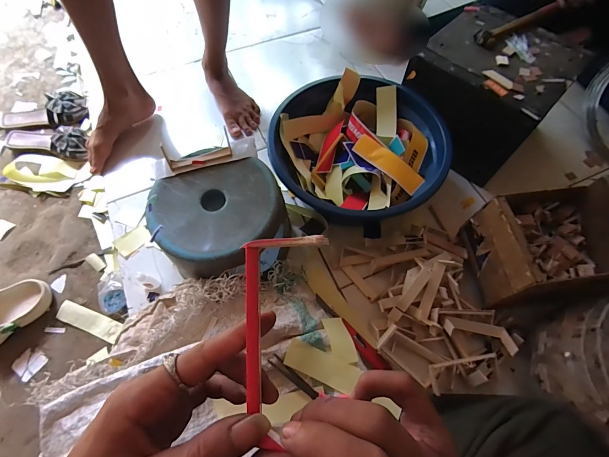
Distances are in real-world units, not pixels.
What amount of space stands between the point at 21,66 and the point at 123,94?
62.5 centimetres

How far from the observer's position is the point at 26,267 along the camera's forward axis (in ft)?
2.522

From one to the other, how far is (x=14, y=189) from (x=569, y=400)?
4.266 ft

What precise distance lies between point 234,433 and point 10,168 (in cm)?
105.0

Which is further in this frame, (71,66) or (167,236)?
(71,66)

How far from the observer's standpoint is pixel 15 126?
0.926 meters

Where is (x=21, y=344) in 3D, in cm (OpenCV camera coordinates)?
(-63.0, 25.9, 70.9)

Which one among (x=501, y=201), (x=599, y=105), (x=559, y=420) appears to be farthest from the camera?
(x=599, y=105)

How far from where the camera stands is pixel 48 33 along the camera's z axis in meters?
1.098

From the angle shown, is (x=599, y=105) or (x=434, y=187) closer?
(x=434, y=187)

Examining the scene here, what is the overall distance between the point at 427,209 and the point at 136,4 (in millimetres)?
1088

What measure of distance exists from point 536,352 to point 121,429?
60.9 cm

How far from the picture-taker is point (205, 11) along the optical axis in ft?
2.166

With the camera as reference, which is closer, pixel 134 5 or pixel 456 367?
pixel 456 367

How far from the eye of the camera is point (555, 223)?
0.560m

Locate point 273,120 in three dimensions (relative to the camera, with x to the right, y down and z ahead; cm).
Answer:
(-6.4, -22.2, 65.2)

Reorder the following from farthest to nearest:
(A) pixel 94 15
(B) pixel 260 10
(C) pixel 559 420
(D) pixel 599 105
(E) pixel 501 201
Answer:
1. (B) pixel 260 10
2. (D) pixel 599 105
3. (A) pixel 94 15
4. (E) pixel 501 201
5. (C) pixel 559 420

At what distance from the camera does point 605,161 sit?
75.4 centimetres

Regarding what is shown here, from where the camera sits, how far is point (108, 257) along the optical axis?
0.793 m

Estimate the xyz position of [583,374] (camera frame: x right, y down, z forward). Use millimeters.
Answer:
(389, 204, 444)

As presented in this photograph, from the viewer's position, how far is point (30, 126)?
93.4 cm

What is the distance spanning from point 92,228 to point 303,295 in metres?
0.598

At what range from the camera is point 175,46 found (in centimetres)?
96.7
